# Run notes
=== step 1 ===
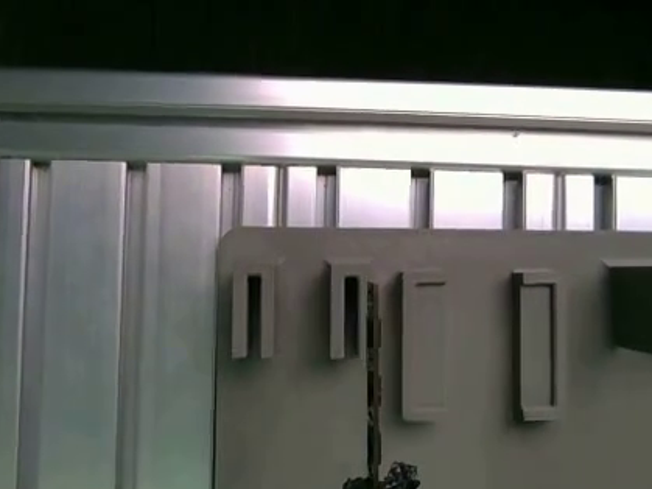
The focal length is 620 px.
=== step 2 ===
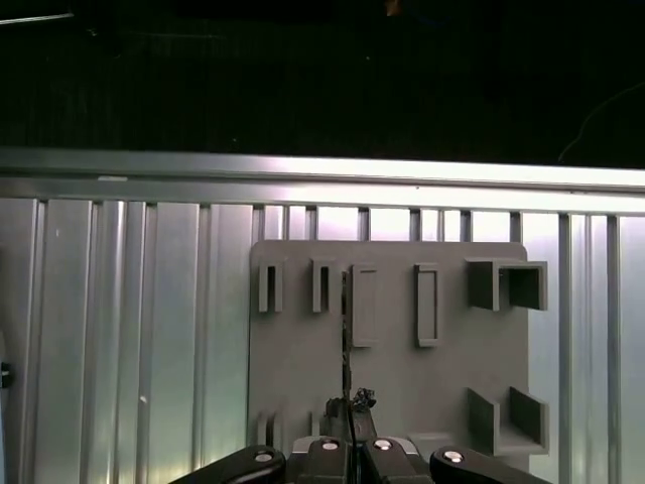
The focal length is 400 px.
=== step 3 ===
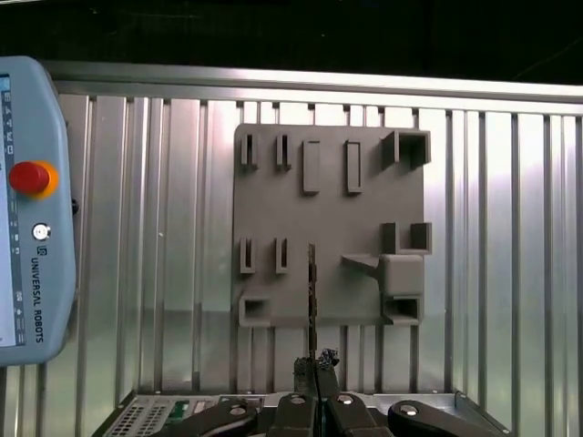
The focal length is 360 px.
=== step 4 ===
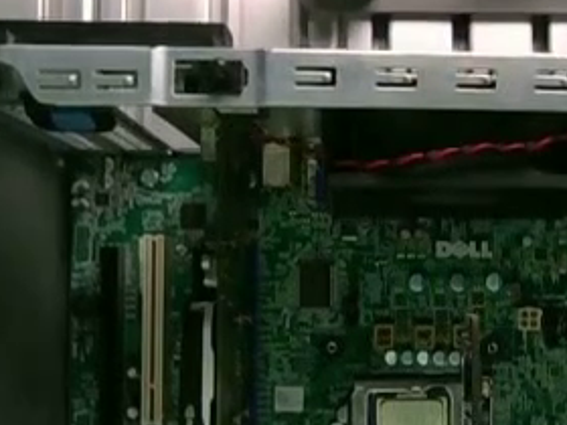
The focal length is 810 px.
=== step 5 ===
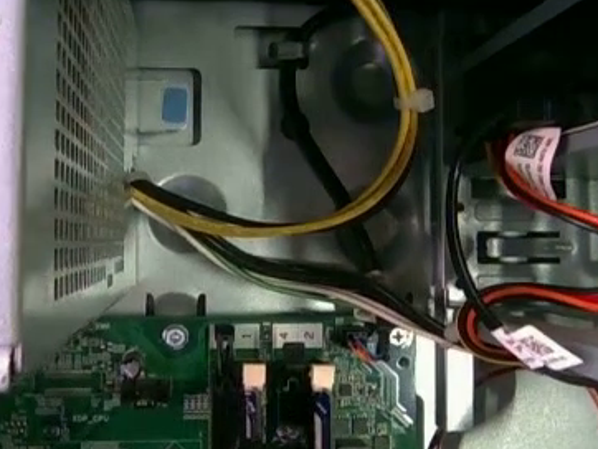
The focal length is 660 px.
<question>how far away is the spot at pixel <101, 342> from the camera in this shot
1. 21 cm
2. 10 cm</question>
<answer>1</answer>
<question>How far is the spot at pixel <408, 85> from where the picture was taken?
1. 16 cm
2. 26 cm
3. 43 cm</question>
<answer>1</answer>
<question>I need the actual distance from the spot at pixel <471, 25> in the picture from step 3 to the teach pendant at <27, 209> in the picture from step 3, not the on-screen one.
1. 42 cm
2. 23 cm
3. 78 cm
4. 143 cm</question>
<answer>4</answer>
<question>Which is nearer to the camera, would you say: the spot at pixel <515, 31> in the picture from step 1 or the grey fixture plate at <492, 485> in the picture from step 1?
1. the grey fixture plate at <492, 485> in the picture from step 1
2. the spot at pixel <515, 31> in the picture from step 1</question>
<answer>1</answer>
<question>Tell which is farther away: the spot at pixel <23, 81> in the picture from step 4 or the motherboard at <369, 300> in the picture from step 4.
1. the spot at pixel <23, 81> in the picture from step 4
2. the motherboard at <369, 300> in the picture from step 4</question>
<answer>2</answer>
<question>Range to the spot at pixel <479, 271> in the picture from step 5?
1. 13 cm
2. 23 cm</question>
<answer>2</answer>
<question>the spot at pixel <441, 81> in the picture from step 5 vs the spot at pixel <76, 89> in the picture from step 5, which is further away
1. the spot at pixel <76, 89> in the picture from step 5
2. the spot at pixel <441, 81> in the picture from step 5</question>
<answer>2</answer>
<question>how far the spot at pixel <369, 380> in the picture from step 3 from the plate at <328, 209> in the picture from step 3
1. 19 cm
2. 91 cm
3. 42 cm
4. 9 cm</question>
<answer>1</answer>
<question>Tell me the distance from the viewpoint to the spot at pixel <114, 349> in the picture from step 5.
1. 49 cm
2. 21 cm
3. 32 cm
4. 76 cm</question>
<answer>2</answer>
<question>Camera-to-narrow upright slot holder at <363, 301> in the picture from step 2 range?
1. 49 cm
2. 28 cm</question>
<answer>2</answer>
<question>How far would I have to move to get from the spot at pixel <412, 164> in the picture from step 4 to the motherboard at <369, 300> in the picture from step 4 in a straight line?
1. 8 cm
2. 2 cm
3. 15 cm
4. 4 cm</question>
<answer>3</answer>
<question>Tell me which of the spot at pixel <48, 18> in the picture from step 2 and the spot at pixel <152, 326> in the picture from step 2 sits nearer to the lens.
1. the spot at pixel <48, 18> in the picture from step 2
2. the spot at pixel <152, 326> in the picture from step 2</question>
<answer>2</answer>
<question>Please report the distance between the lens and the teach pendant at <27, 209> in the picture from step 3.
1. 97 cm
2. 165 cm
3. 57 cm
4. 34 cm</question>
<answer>4</answer>
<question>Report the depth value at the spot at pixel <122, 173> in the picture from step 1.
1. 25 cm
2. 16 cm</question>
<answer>1</answer>
